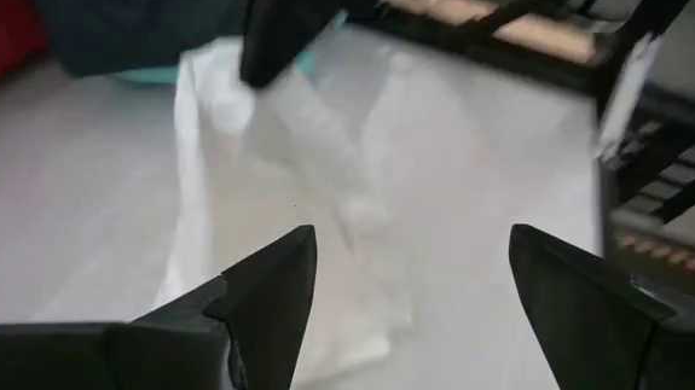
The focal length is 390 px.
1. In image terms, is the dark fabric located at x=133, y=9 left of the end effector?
Yes.
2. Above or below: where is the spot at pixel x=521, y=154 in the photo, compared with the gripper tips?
Above.
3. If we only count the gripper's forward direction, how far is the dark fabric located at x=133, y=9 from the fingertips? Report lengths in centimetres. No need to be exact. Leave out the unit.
31
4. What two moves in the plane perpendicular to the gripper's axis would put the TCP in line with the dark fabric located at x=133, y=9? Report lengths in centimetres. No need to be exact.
left by 24; up by 8
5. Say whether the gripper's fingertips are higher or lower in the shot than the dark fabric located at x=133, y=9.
Lower.
